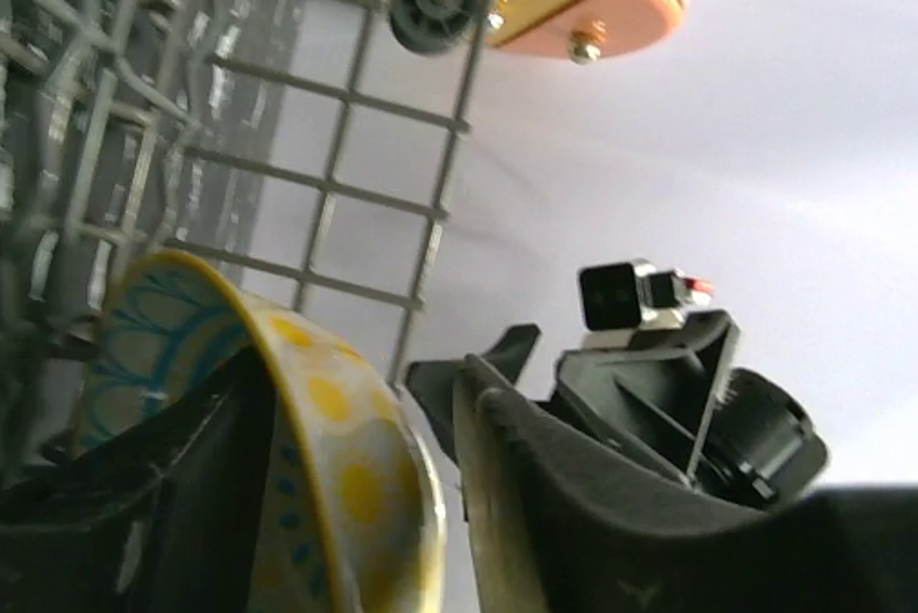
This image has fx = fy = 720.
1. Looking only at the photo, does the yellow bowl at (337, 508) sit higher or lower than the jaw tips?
In the photo, the yellow bowl at (337, 508) appears lower than the jaw tips.
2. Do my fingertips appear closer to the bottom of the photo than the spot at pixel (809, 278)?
Yes.
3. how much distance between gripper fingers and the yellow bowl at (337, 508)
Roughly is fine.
4 cm in a straight line.
